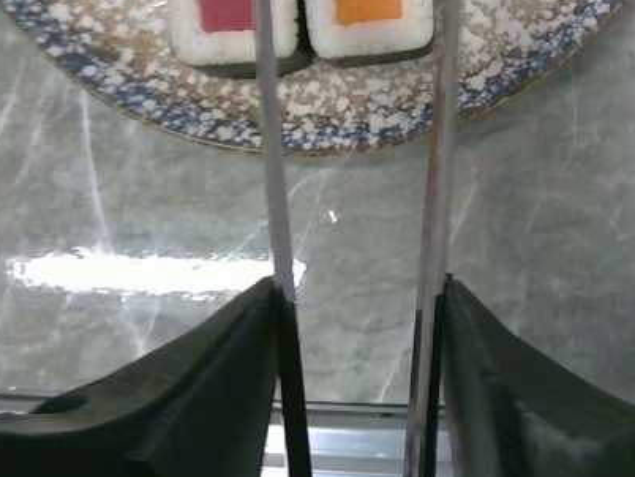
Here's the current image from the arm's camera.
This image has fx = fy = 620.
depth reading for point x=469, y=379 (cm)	9.6
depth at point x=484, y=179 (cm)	22.3
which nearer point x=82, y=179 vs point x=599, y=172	point x=599, y=172
